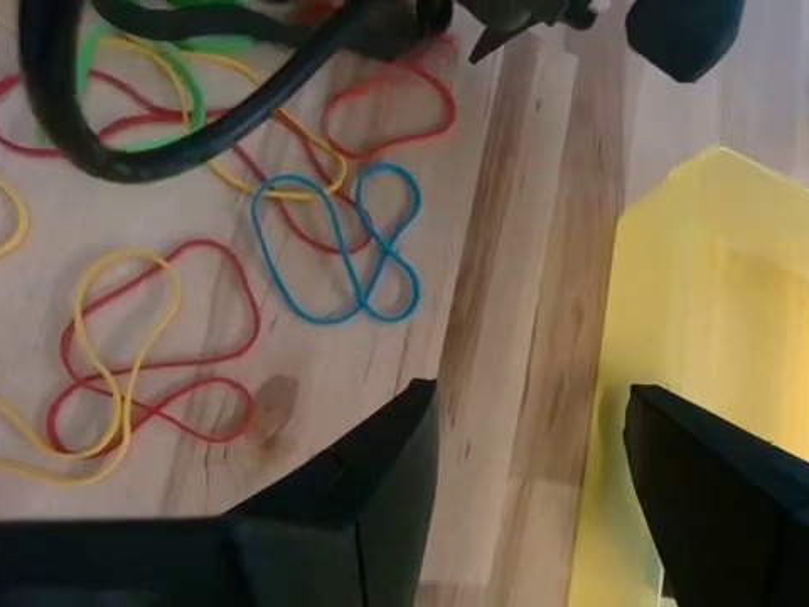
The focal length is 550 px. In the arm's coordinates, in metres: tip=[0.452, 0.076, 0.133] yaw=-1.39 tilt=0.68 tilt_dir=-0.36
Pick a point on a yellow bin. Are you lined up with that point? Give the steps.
Yellow bin: at (774, 312)
Where the gripper would land, going straight down: (388, 409)
Gap right in the image ≈ 0.243 m
Gap up in the image ≈ 0.061 m
Image right, in the arm's axes = (cos(yaw), sin(yaw)) = (cos(-1.39), sin(-1.39)) = (0.180, -0.984)
Image up, in the arm's axes = (-sin(yaw), cos(yaw)) = (0.984, 0.180)
Move = gap right · image right + gap up · image up = 0.243 · (0.180, -0.984) + 0.061 · (0.984, 0.180) = (0.104, -0.228) m
New position = tip + move = (0.452, 0.076) + (0.104, -0.228) = (0.556, -0.152) m
Distance to move = √(0.104² + (-0.228)²) = 0.251 m
Lined up (within 0.02 m)? 0.251 ≥ 0.02, so no
